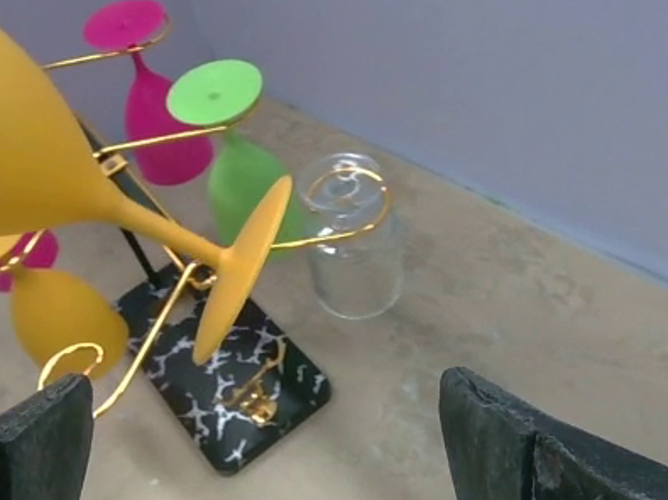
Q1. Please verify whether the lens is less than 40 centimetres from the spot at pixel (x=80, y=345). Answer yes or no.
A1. no

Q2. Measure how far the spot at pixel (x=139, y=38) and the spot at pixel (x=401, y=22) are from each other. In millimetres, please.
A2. Close to 295 millimetres.

